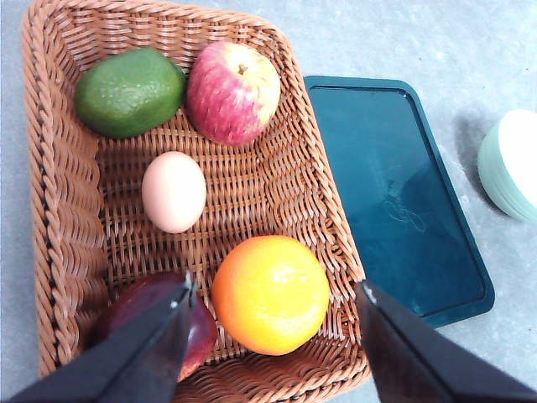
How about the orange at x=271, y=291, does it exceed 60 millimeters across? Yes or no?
yes
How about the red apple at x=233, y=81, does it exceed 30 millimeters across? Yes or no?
yes
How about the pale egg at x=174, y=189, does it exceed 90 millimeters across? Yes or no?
no
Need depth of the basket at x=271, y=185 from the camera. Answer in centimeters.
Looks like 32.7 centimeters.
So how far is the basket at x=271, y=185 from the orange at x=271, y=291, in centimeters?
It comes to 11.4 centimeters.
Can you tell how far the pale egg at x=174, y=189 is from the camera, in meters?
0.258 meters.
